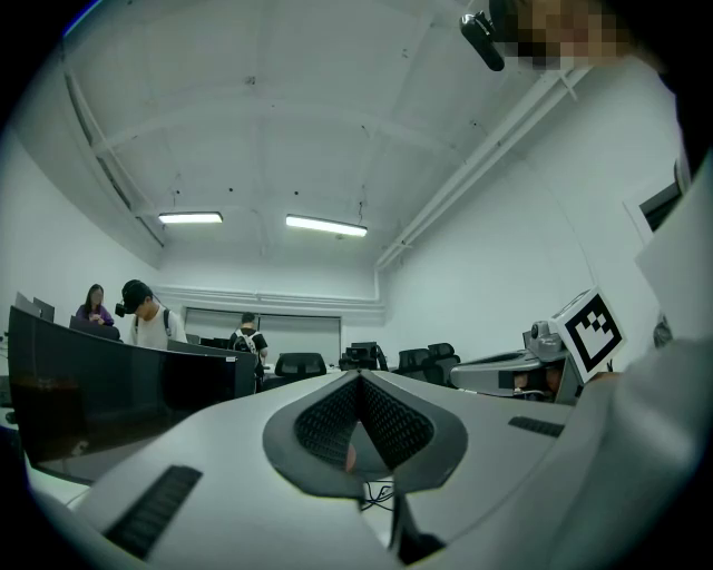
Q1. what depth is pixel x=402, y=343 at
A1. 3.05 m, roughly.

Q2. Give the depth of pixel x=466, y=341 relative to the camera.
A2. The camera is 1.81 m from pixel x=466, y=341.

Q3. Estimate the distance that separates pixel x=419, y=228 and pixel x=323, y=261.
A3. Looks like 2.16 m.

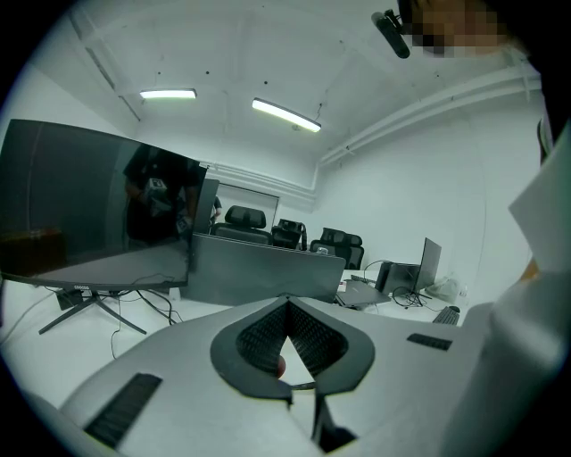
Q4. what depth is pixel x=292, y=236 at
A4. 2.37 m, roughly.

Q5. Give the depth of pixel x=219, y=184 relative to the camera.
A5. The camera is 3.28 m from pixel x=219, y=184.

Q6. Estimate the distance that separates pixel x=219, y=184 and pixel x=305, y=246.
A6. Looks like 2.70 m.

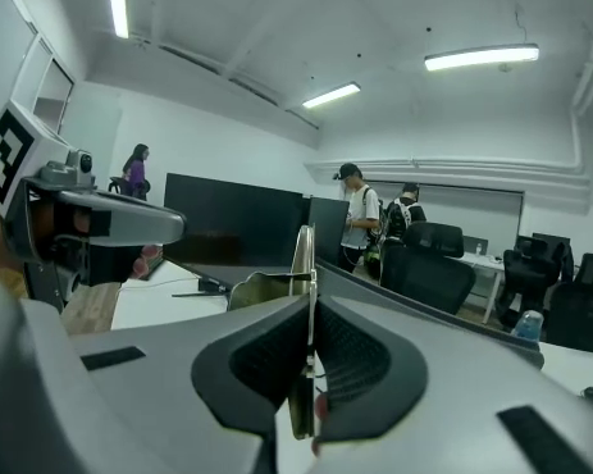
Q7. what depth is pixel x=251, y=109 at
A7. 3.62 m, roughly.

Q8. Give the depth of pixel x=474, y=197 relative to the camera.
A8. The camera is 2.32 m from pixel x=474, y=197.

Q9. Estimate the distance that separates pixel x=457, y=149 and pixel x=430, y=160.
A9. Looks like 0.59 m.

